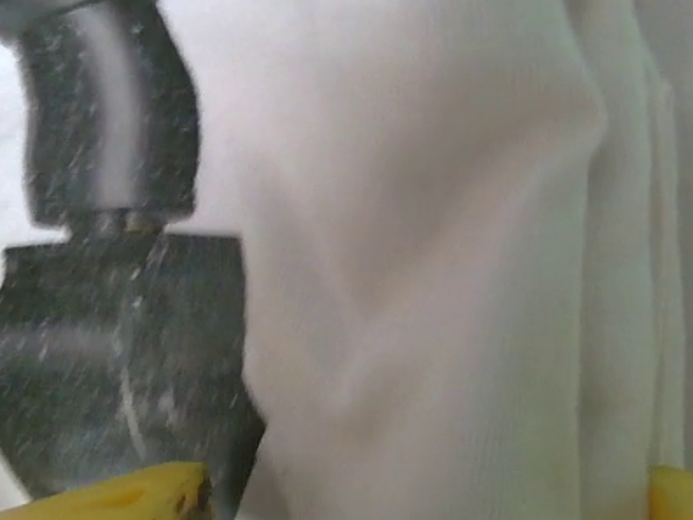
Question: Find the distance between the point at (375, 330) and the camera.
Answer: approx. 9.8 centimetres

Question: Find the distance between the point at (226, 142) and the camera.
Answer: approx. 11.8 centimetres

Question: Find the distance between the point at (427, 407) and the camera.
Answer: approx. 8.8 centimetres

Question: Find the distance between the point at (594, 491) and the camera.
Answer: approx. 8.6 centimetres

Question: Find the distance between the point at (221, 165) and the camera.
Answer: approx. 11.9 centimetres

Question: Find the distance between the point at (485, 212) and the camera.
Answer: approx. 9.1 centimetres

